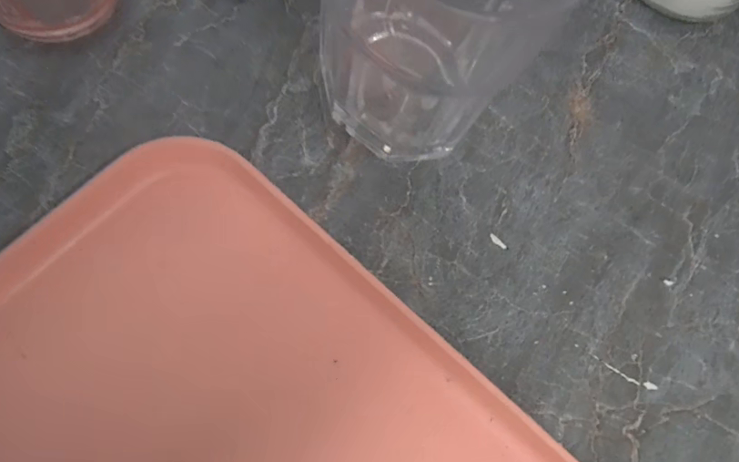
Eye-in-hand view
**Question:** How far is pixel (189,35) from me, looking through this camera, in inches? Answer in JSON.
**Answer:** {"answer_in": 12.1}

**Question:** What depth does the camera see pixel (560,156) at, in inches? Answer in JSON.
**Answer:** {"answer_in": 11.6}

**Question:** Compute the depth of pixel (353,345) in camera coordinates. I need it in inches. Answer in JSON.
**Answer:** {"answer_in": 9.7}

